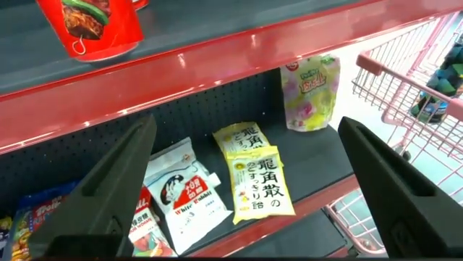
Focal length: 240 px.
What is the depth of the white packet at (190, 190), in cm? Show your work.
Actual size ≈ 12.0 cm
Opposite edges: (160, 208), (208, 180)
Apparent size = sqrt((208 - 160)^2 + (208 - 180)^2) = 56 px
Distance = focal length * actual size / apparent size = 240 * 12.0 / 56 = 51.4 cm
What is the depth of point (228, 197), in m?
0.550
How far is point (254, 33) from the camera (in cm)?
22.1
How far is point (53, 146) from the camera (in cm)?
52.4
